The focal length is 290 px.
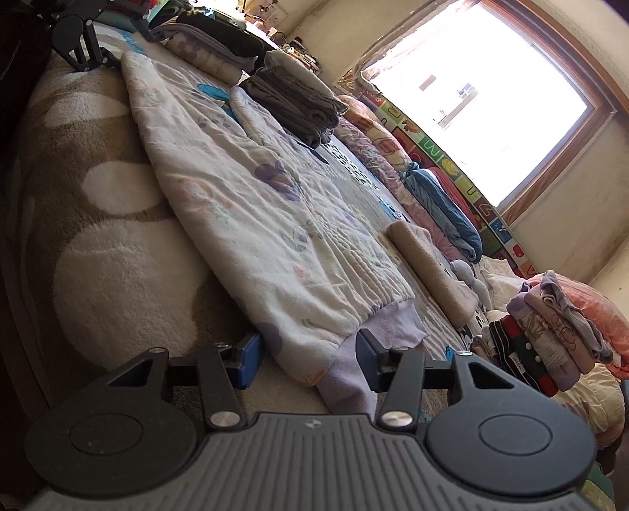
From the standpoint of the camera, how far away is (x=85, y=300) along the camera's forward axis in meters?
0.105

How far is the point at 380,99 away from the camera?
162.7cm

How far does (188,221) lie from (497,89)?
7.135 ft

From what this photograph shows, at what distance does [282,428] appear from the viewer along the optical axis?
54 millimetres

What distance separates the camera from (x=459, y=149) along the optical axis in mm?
1634

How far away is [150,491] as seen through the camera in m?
0.033

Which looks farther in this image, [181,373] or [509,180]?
[509,180]

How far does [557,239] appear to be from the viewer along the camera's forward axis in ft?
4.498

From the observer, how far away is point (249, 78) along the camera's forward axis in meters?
0.576

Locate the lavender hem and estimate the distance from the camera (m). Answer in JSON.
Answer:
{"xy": [354, 377], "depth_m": 0.160}

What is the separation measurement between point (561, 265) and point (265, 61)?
6.472 ft

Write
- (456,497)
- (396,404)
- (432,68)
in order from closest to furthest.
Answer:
(456,497) → (396,404) → (432,68)

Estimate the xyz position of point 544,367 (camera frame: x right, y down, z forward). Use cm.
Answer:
(40.6, 17.8, 36.6)

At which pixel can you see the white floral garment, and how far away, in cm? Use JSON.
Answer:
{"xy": [251, 220], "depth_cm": 19.3}

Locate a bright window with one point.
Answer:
(488, 98)

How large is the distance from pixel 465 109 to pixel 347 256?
1.924 meters

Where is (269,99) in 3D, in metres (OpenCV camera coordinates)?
(-0.097, -0.386, 0.599)

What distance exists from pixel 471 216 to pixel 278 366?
1719 mm

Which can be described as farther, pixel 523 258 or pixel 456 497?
pixel 523 258

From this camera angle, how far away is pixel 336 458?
0.046m
